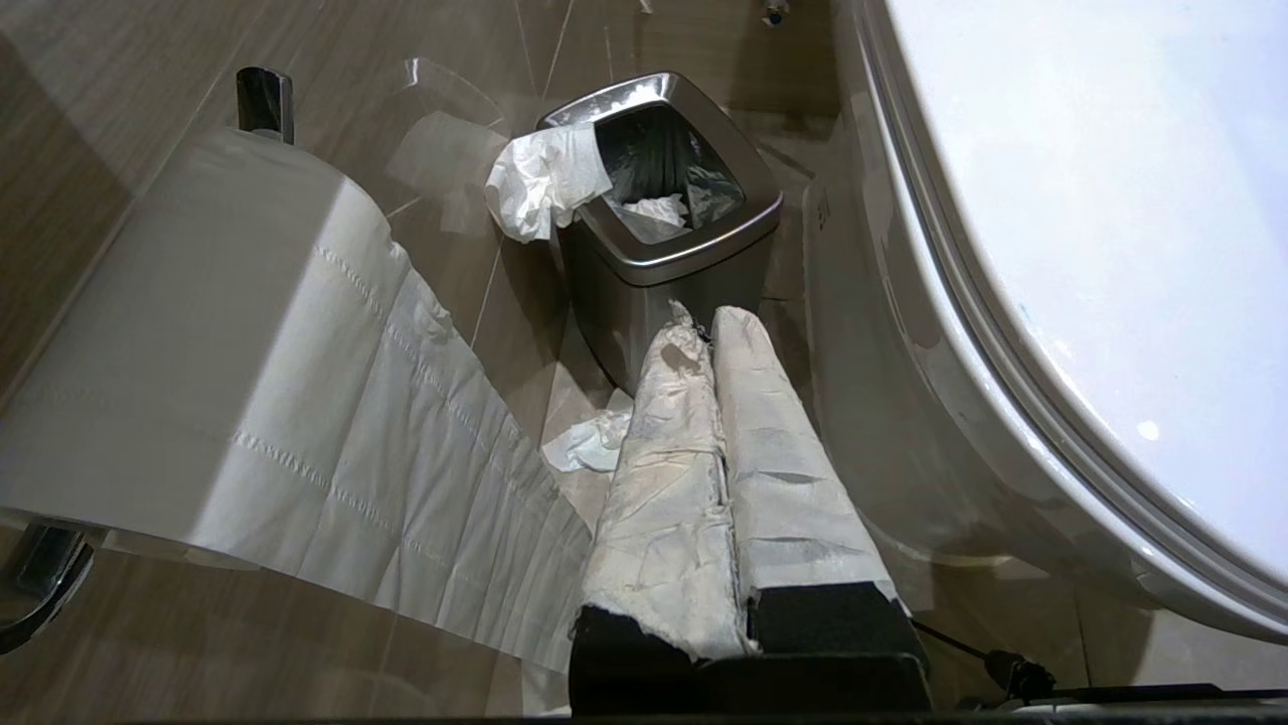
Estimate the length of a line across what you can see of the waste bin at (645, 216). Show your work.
Actual size ≈ 22.4 cm
Opposite edges: (565, 271), (751, 146)
Size in pixels = √((751 - 565)² + (271 - 146)²) = 224 px
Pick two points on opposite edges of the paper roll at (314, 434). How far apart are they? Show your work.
Actual size ≈ 10.3 cm
Opposite edges: (275, 569), (380, 212)
Size in pixels = √((380 - 275)² + (569 - 212)²) = 372 px
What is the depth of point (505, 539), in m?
0.333
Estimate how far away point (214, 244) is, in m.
0.153
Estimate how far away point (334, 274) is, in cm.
17.0
